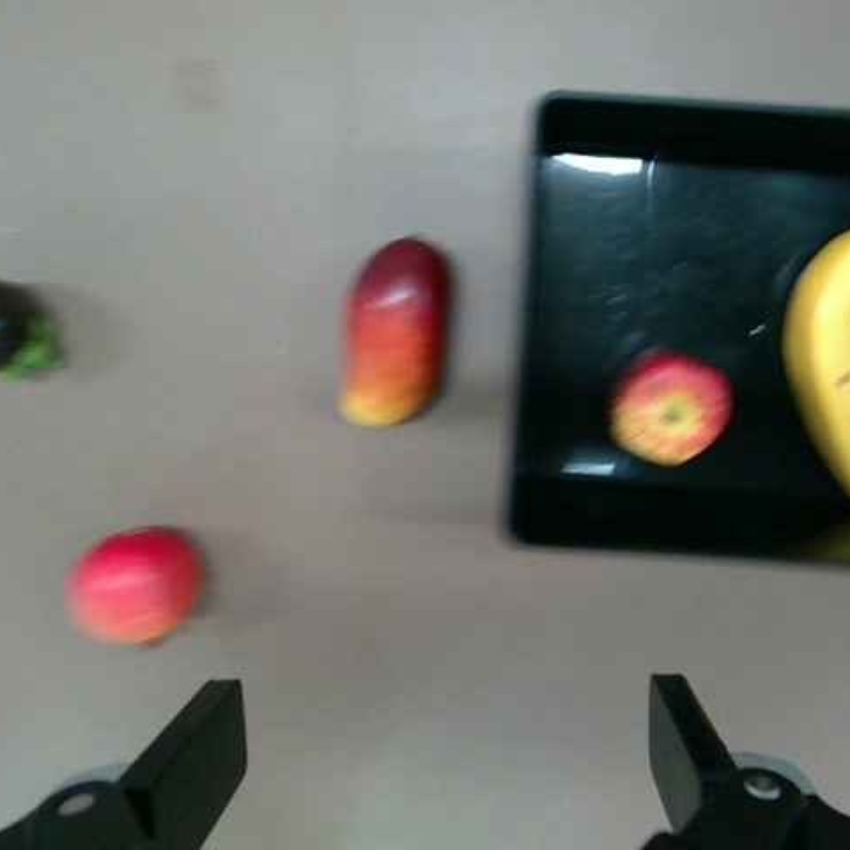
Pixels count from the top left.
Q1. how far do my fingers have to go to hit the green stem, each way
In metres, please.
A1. left by 0.297 m, up by 0.093 m, forward by 0.302 m

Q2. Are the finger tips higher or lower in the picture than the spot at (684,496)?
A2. lower

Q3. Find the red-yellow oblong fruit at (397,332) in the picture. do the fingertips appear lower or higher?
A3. lower

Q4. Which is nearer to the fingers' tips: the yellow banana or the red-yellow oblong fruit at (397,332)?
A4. the red-yellow oblong fruit

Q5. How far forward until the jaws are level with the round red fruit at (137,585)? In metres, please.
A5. ~0.290 m

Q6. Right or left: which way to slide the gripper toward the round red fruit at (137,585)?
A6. left

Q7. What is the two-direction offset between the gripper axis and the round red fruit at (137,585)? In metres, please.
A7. left by 0.230 m, down by 0.066 m

